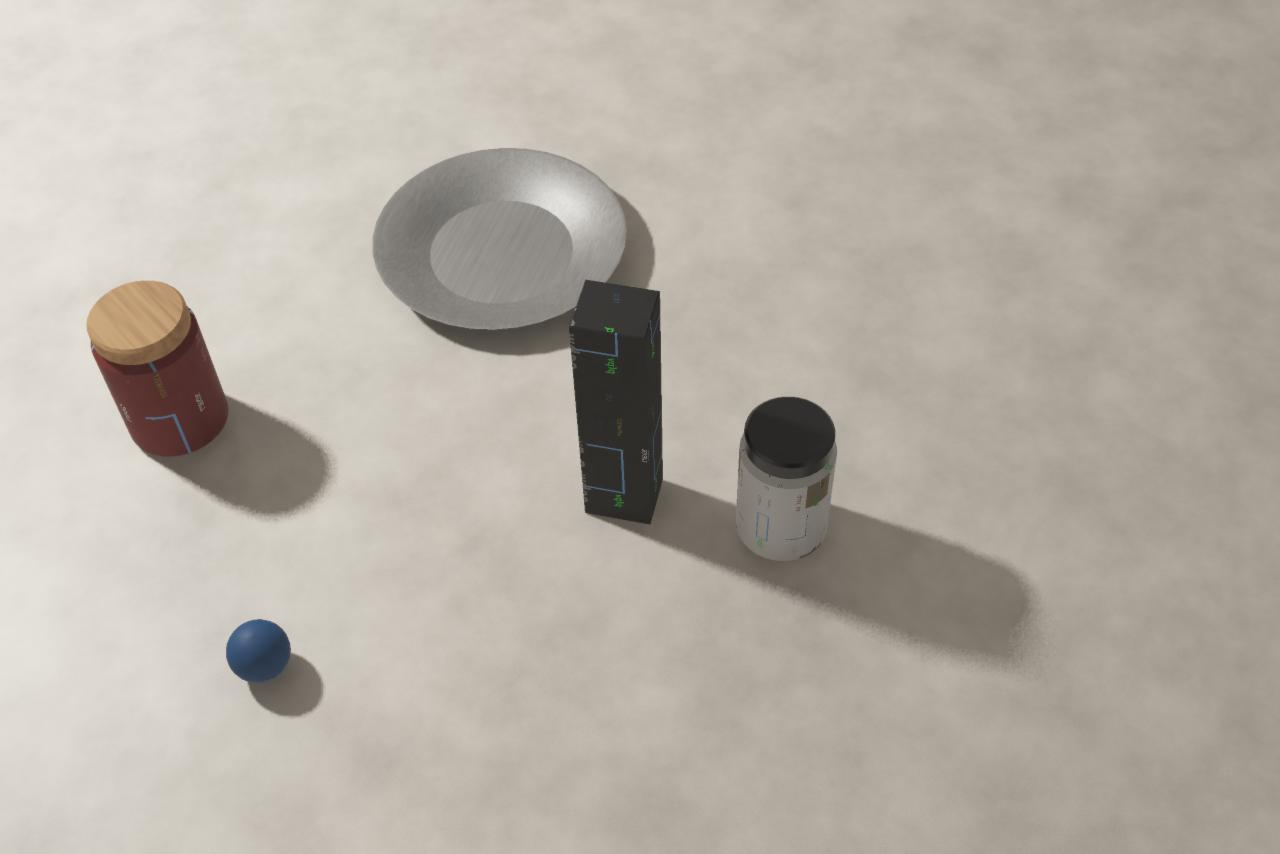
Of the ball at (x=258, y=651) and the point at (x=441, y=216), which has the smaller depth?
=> the ball at (x=258, y=651)
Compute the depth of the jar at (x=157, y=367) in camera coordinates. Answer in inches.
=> 39.0 inches
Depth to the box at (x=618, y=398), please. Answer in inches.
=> 36.3 inches
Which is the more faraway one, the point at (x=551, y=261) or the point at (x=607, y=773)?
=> the point at (x=551, y=261)
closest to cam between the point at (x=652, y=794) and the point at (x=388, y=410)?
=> the point at (x=652, y=794)
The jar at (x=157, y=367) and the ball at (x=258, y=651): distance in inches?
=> 8.0 inches
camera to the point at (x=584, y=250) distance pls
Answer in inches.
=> 46.0 inches
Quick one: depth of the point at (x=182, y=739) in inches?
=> 36.7 inches
